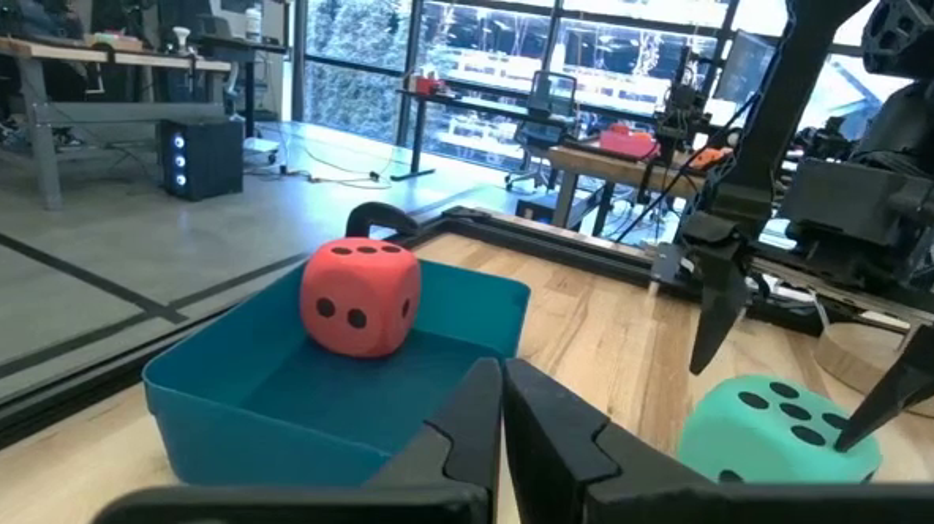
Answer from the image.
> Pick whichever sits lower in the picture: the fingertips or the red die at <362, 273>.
the fingertips
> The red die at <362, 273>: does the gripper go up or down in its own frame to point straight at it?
down
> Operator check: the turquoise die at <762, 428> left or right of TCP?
right
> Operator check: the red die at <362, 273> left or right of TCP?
left
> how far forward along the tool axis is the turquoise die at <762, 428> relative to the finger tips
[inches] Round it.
~6 in
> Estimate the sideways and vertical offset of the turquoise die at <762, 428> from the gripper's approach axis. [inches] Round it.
6 in right, 5 in down
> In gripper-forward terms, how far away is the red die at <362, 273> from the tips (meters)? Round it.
~0.28 m
